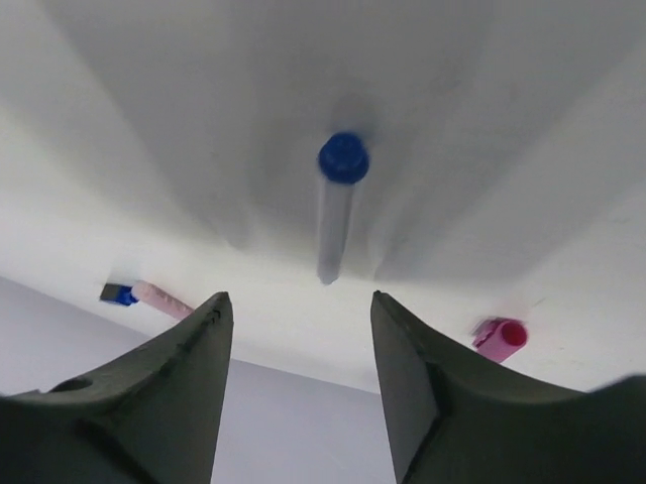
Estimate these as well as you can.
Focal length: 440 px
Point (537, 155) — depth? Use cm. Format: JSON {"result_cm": 7.5}
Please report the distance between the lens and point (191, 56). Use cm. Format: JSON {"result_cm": 7.1}
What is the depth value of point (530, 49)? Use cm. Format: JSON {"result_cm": 5.6}
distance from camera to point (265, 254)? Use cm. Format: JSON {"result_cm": 15.9}
